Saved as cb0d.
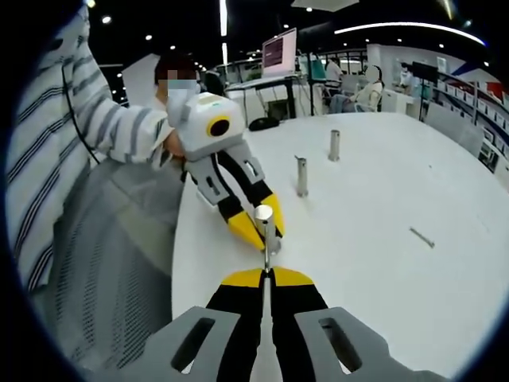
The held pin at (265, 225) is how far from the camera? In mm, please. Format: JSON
{"value_mm": 159}
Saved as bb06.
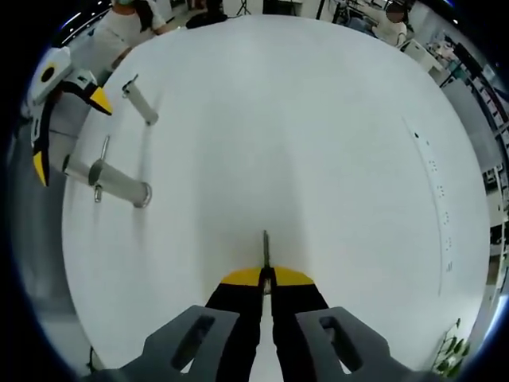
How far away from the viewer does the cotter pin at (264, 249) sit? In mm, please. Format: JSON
{"value_mm": 125}
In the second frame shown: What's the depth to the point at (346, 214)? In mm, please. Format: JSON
{"value_mm": 135}
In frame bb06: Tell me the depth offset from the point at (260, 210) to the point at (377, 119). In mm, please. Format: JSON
{"value_mm": 36}
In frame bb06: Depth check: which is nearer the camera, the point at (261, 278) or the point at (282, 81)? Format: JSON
{"value": "point at (261, 278)"}
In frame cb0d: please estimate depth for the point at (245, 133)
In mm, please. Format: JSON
{"value_mm": 559}
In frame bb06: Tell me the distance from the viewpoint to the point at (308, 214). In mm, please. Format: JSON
{"value_mm": 134}
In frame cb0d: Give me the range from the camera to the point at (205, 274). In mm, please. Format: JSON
{"value_mm": 183}
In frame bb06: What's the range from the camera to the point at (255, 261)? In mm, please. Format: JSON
{"value_mm": 123}
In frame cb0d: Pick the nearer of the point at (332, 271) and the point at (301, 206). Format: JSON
{"value": "point at (332, 271)"}
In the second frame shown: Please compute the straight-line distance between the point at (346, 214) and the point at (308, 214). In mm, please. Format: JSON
{"value_mm": 36}
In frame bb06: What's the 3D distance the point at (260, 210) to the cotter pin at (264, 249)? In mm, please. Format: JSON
{"value_mm": 31}
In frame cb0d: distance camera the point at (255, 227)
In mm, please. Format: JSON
{"value_mm": 175}
